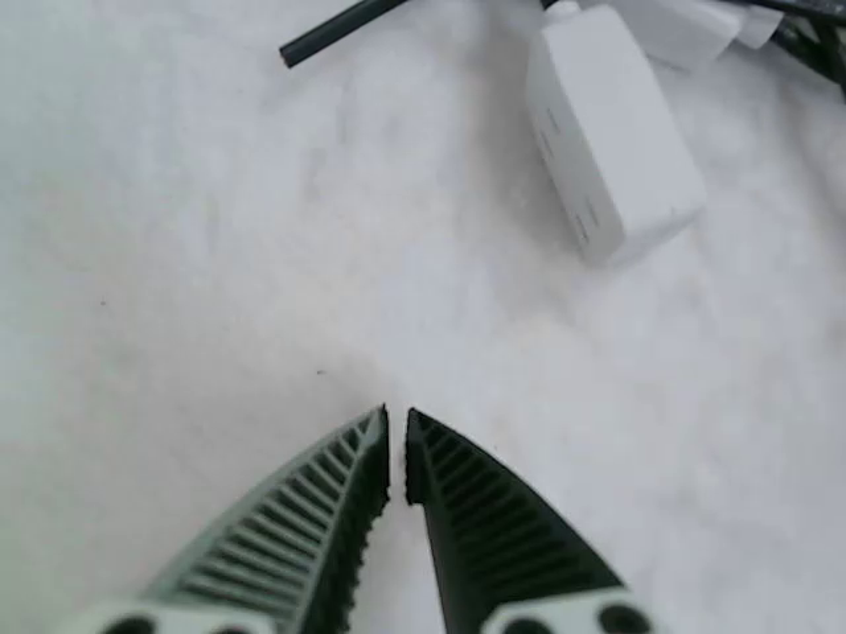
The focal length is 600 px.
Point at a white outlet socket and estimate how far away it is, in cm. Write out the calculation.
Pixel: (612, 131)
Opposite edges: (542, 154), (664, 98)
Span in the image = sqrt((664 - 542)**2 + (154 - 98)**2) = 134 px
True span ~ 3.1 cm
Depth = focal length * true span / span in the image = 600 * 3.1 / 134 = 13.9 cm
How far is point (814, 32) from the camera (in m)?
0.142
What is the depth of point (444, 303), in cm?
15.6
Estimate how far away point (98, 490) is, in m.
0.154
